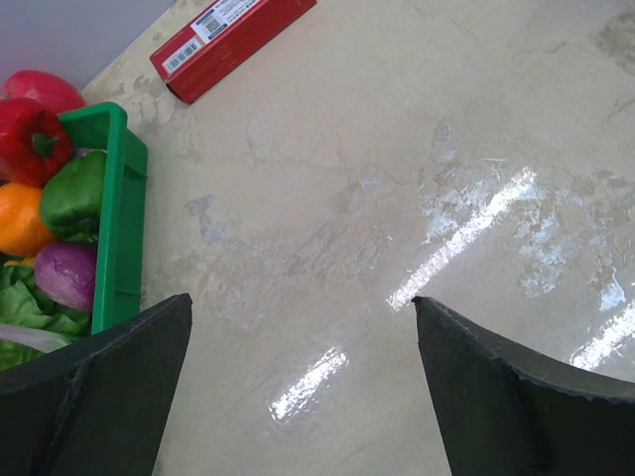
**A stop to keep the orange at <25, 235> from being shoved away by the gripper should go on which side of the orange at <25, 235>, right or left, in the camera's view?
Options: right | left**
left

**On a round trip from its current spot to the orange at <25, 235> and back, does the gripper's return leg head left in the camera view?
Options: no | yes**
no

